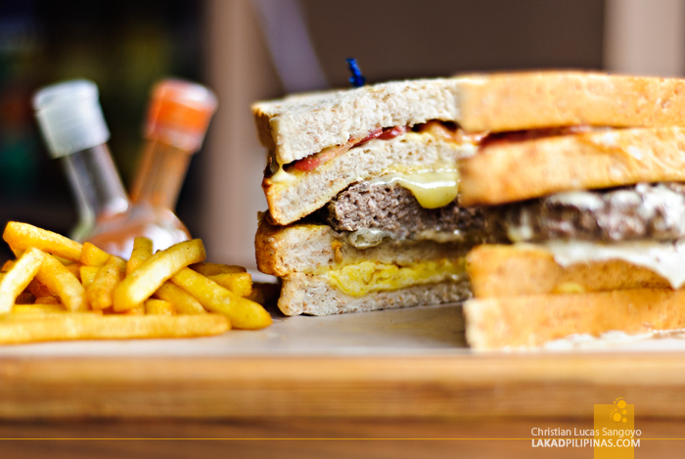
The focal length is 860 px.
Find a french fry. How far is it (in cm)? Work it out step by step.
Pixel: (222, 300)
Edges: (175, 274), (268, 325)
Size in pixels = √((268 - 175)² + (325 - 274)²) = 106 px
Physical size ≈ 4.4 cm
Depth = focal length · physical size / size in pixels = 860 · 4.4 / 106 = 35.7 cm
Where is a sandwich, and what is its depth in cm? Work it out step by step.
Pixel: (366, 198)
Edges: (354, 309), (378, 84)
Size in pixels = √((378 - 354)² + (309 - 84)²) = 226 px
Physical size ≈ 10.6 cm
Depth = focal length · physical size / size in pixels = 860 · 10.6 / 226 = 40.3 cm
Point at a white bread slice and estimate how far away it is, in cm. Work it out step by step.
Pixel: (335, 250)
Edges: (254, 246), (466, 252)
Size in pixels = √((466 - 254)² + (252 - 246)²) = 212 px
Physical size ≈ 9.9 cm
Depth = focal length · physical size / size in pixels = 860 · 9.9 / 212 = 40.2 cm
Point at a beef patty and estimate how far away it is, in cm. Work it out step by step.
Pixel: (397, 213)
Edges: (327, 206), (483, 223)
Size in pixels = √((483 - 327)² + (223 - 206)²) = 157 px
Physical size ≈ 7.4 cm
Depth = focal length · physical size / size in pixels = 860 · 7.4 / 157 = 40.5 cm
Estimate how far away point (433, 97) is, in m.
0.402
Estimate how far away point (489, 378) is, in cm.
30.1
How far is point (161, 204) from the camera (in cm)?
49.1
